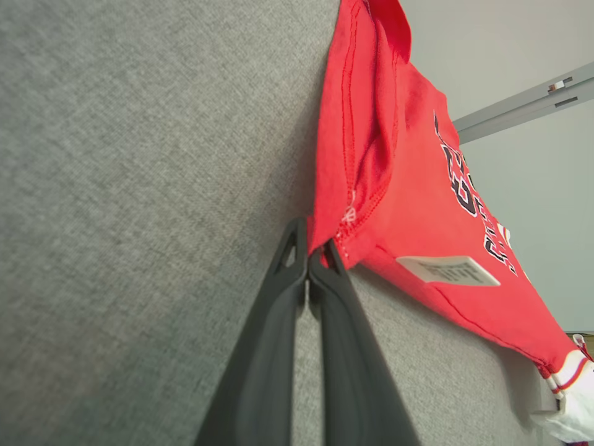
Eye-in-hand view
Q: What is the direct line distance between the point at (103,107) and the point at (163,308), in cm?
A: approximately 5.8 cm
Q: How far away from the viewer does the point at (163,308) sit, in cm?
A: approximately 8.3 cm
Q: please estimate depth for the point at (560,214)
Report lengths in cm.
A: approximately 66.8 cm
